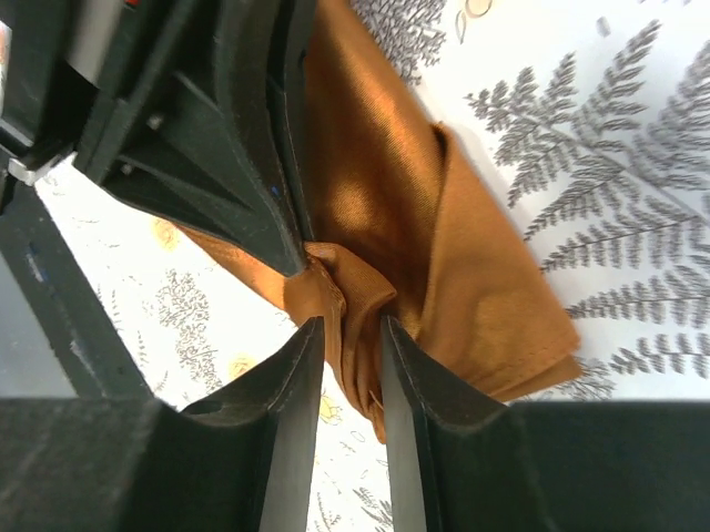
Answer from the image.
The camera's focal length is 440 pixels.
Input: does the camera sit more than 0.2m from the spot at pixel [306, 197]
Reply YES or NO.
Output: NO
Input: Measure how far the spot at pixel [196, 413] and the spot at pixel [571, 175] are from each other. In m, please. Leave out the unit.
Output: 0.127
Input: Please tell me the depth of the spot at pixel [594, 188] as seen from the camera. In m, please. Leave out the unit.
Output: 0.134
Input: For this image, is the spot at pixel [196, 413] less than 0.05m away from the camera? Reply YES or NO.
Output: NO
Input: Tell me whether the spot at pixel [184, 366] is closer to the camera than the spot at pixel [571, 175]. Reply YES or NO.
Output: NO
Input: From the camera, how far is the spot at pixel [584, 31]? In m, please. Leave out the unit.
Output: 0.125
